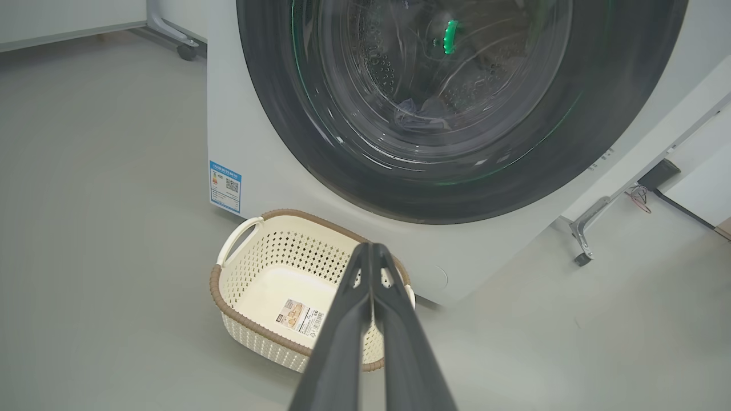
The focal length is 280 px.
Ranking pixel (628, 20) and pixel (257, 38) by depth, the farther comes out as pixel (257, 38).
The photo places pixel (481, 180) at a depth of 15.6 in.
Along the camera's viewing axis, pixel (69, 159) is 19.4 in out.
